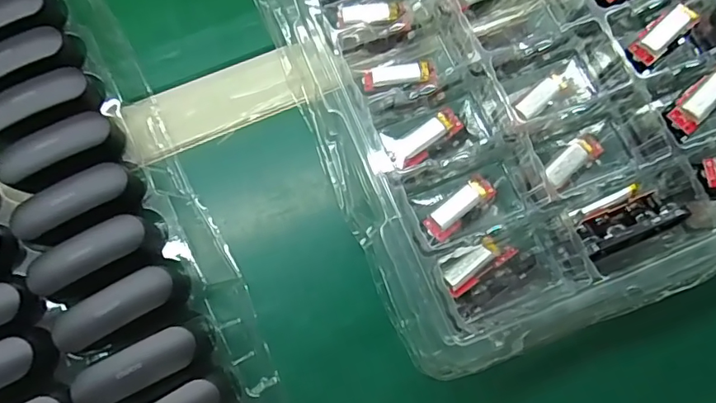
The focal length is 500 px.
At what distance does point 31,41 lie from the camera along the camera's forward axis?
0.945ft

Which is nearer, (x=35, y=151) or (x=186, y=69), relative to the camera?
(x=35, y=151)

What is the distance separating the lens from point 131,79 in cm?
32.1

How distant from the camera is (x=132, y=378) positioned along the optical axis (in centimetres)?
24.5

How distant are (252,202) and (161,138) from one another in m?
0.070

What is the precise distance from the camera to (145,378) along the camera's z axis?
0.811 feet

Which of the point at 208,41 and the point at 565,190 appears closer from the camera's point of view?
the point at 565,190

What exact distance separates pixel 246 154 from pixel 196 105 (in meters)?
0.046

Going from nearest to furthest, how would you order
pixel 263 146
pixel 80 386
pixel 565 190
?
pixel 80 386
pixel 565 190
pixel 263 146

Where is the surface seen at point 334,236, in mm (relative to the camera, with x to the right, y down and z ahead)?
(-14, 21, 295)

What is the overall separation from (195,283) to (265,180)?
78 millimetres

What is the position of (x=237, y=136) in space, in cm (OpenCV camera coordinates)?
(-7.7, -4.1, 31.8)

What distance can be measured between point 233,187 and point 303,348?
0.347 feet

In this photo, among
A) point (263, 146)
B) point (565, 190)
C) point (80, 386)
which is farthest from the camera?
point (263, 146)

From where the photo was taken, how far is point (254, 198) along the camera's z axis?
1.014ft

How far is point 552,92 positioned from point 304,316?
0.644 ft

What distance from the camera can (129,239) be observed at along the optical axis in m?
0.259

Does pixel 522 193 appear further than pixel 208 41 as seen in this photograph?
No

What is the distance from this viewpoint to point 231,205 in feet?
1.009

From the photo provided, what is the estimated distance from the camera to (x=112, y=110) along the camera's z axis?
0.954ft

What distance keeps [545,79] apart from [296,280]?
0.620ft

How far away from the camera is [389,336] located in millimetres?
291

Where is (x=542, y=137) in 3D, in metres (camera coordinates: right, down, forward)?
(0.109, -0.038, 0.297)
